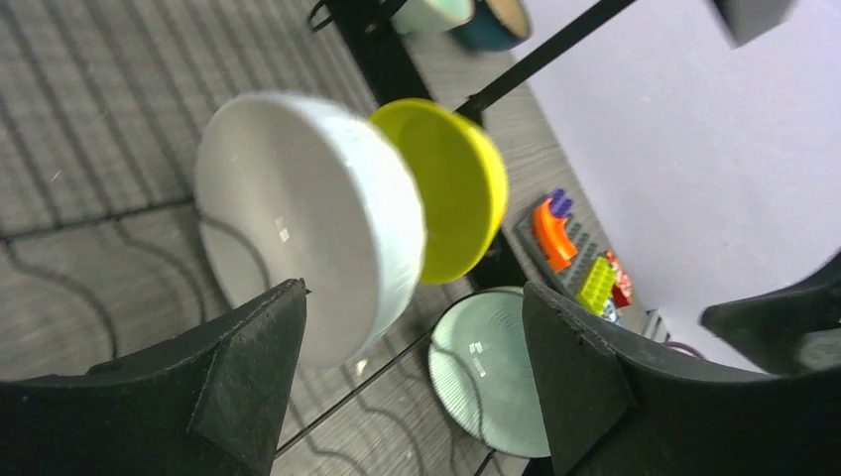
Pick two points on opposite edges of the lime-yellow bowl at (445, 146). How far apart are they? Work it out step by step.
Actual size: about 9.9 cm
Edges: (424, 100), (475, 264)
Apparent size = sqrt((475 - 424)^2 + (264 - 100)^2) = 172 px
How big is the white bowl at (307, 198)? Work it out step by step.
Actual size: about 11.8 cm
Edges: (203, 134), (407, 303)
Apparent size = sqrt((407 - 203)^2 + (303 - 134)^2) = 265 px
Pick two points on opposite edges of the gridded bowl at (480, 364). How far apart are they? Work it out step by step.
Actual size: about 10.8 cm
Edges: (470, 296), (495, 448)
Apparent size = sqrt((495 - 470)^2 + (448 - 296)^2) = 154 px
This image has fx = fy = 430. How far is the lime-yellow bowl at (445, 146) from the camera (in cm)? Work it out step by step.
Depth = focal length * actual size / apparent size = 430 * 9.9 / 172 = 24.8 cm
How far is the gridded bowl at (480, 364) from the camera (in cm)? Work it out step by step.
Depth = focal length * actual size / apparent size = 430 * 10.8 / 154 = 30.2 cm
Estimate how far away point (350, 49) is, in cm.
38.0
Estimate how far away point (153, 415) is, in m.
0.064
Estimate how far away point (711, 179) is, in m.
0.593
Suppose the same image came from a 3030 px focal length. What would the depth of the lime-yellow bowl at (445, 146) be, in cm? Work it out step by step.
Depth = focal length * actual size / apparent size = 3030 * 9.9 / 172 = 174.4 cm
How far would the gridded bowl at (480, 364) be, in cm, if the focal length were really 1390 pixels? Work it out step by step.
Depth = focal length * actual size / apparent size = 1390 * 10.8 / 154 = 97.5 cm
